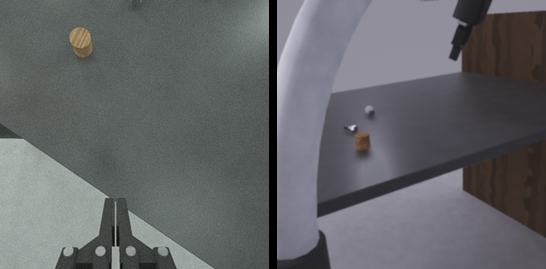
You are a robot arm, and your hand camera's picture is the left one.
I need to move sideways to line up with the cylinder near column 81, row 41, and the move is 5.9 cm to the left.
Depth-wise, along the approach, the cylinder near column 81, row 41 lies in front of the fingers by 25.2 cm.
